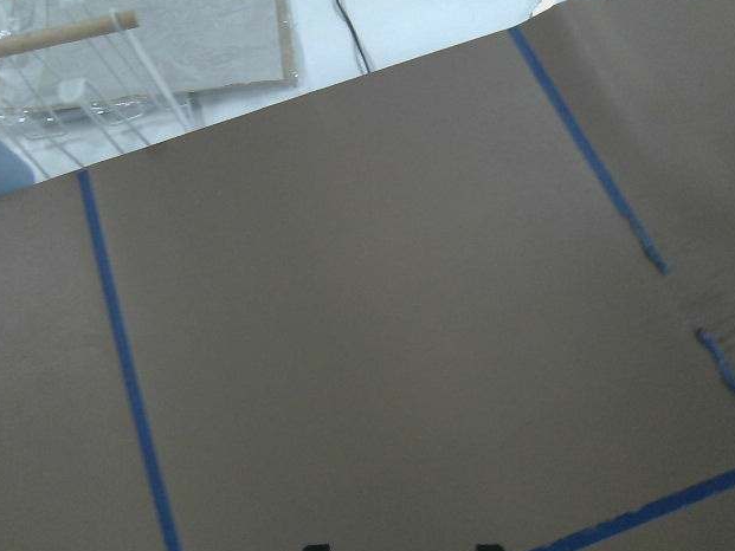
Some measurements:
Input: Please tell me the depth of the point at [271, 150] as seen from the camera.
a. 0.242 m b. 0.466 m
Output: b.
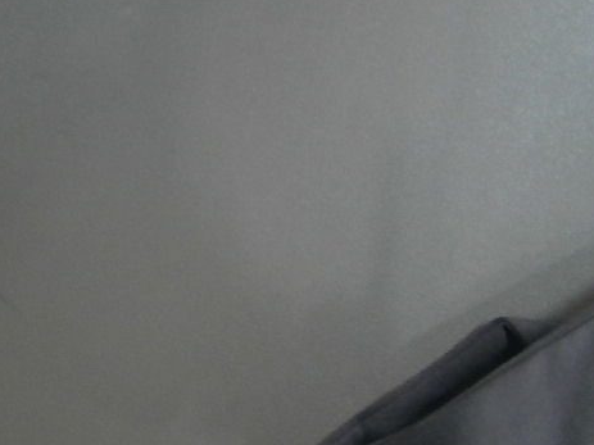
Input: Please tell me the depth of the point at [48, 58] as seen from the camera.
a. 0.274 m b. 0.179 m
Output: b.
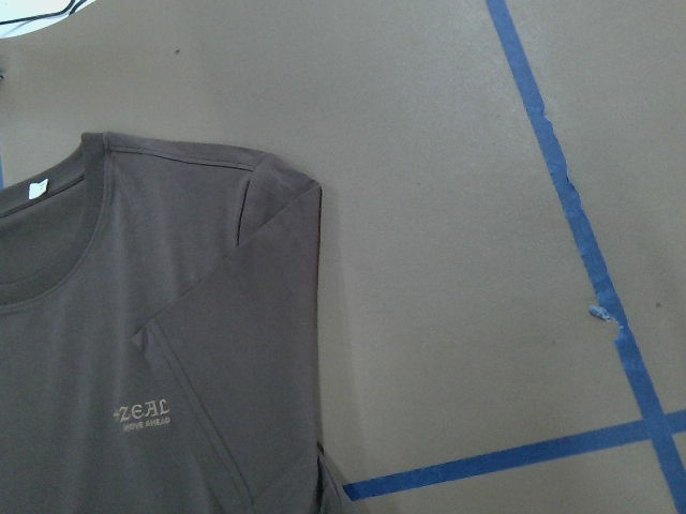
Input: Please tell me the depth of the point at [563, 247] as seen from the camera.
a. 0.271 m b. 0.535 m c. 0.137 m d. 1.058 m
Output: a.
